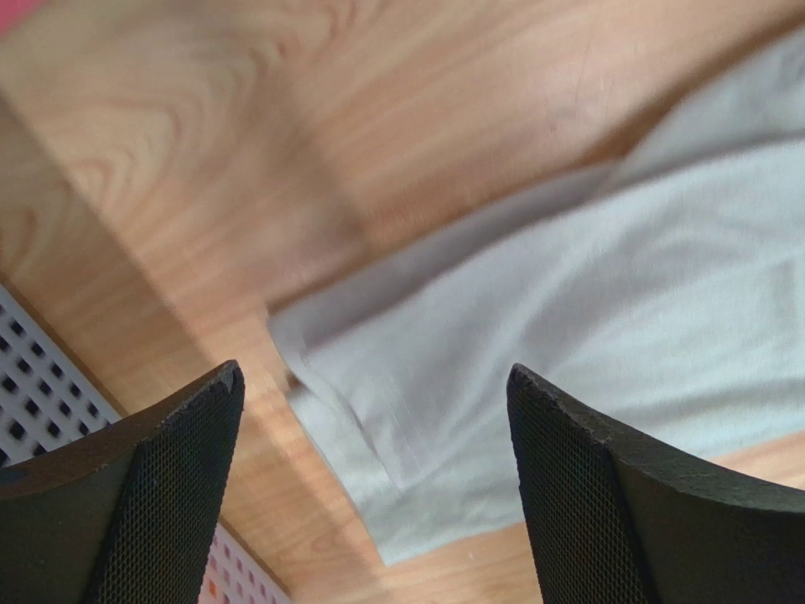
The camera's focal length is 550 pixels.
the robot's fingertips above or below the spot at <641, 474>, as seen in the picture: above
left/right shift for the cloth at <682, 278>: 12.5cm to the right
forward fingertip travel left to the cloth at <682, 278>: 7.0cm
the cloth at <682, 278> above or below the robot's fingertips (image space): above
